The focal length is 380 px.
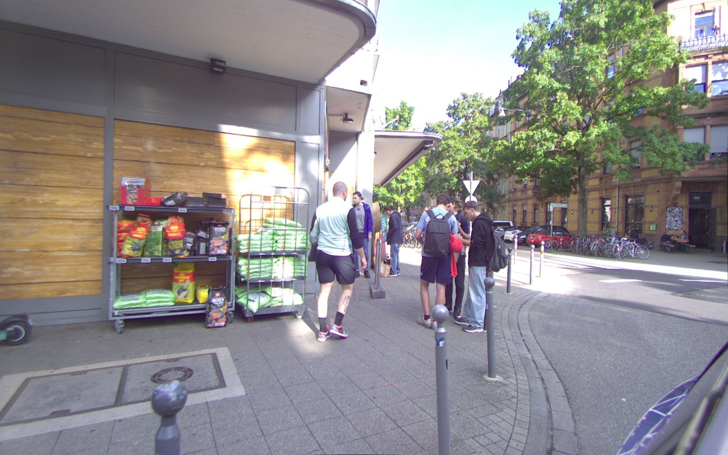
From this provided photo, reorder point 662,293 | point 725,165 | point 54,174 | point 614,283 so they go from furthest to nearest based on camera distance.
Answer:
point 725,165, point 614,283, point 662,293, point 54,174

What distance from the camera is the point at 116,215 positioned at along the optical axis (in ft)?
14.2

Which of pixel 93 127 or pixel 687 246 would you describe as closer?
pixel 93 127

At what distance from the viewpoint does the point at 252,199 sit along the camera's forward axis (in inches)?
185

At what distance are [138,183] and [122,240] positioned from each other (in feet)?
2.41

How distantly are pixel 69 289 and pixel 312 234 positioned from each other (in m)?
3.03

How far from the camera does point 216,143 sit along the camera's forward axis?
5.31 meters

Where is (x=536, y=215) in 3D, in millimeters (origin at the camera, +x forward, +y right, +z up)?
(40362, 19059, 843)

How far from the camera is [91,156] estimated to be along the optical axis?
15.1ft

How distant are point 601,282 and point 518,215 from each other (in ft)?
121

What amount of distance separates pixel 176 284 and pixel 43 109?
2.49 metres

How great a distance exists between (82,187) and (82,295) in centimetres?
127

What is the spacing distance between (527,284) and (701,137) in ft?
72.9

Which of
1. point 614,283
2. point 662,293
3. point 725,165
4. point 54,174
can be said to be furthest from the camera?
point 725,165

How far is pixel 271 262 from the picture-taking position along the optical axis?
16.1 feet

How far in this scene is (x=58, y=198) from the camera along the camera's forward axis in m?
4.51

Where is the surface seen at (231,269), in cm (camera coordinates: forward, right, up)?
(499, -170, -59)

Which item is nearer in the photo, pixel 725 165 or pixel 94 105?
pixel 94 105

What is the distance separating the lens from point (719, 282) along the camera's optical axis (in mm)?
9996

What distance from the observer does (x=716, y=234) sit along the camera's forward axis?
75.3 feet

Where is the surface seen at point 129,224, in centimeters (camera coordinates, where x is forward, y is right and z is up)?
(440, -268, -1)

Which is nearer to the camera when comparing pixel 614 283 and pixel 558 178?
pixel 614 283

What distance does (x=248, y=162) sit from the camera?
5.52m
